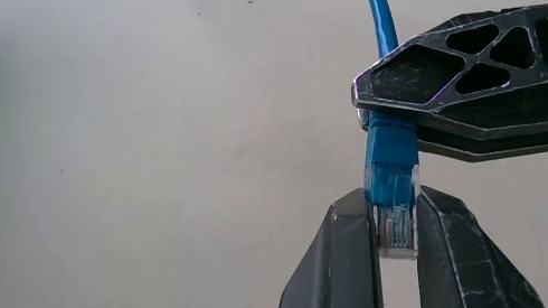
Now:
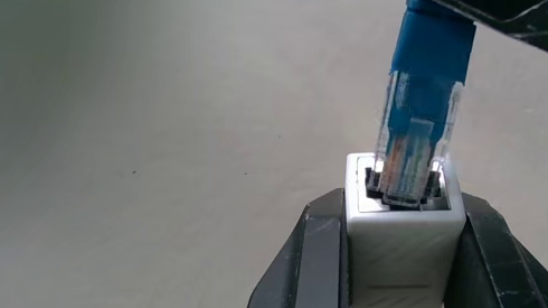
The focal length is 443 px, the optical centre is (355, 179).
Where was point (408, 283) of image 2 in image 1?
out of view
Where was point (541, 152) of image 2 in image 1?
hidden
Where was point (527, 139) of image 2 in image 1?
hidden
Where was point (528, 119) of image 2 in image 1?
hidden
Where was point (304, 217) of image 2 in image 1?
on the gripper
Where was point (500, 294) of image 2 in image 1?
on the gripper
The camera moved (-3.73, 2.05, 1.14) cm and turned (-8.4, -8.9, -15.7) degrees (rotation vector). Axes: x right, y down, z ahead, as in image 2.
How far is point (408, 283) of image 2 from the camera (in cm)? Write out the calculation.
In image 1: out of view, so can't triangulate
Depth by eye ≈ 8.4 cm
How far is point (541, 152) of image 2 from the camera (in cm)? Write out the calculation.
In image 1: hidden, so can't triangulate
Depth by eye ≈ 13.6 cm
